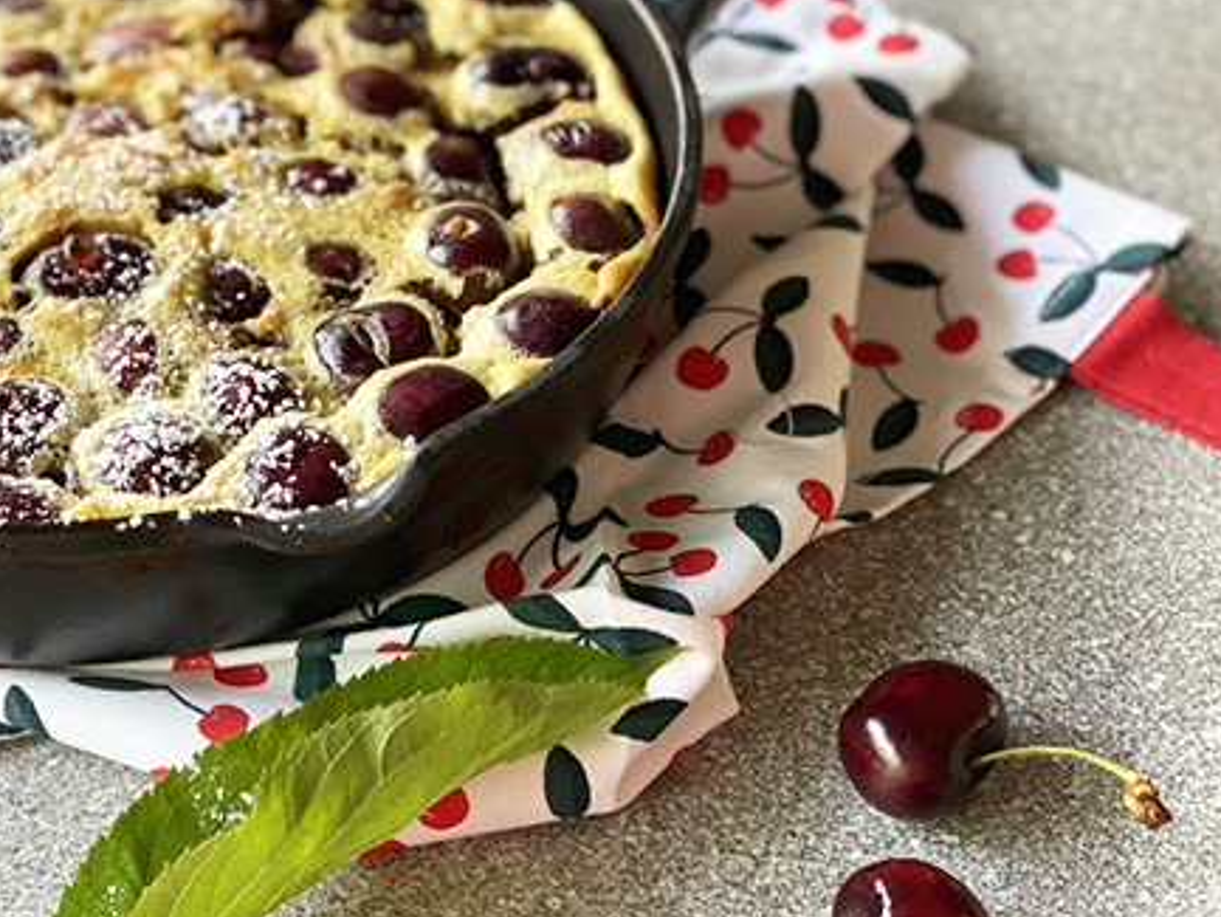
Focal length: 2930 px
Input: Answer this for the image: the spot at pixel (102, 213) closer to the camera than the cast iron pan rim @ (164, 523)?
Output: no
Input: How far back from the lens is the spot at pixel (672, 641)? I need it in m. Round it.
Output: 0.55
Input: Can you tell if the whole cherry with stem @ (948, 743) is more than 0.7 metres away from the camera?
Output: no
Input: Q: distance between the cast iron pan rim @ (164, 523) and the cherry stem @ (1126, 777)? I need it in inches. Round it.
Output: 7
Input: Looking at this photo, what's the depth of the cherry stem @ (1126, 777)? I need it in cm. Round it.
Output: 54
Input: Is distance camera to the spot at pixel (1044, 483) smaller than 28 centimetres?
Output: no
